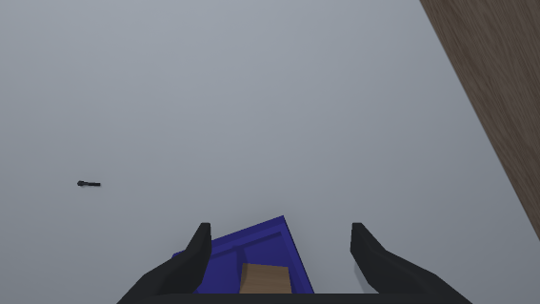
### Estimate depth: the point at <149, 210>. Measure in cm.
The point at <149, 210> sits about 22.1 centimetres away.

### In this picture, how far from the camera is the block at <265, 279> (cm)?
Close to 21.5 centimetres.

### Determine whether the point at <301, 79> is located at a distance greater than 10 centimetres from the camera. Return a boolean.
true

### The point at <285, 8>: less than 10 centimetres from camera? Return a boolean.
false

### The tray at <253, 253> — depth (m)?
Maybe 0.231 metres.

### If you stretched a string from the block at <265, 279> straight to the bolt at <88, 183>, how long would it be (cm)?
Roughly 17.7 centimetres in a straight line.

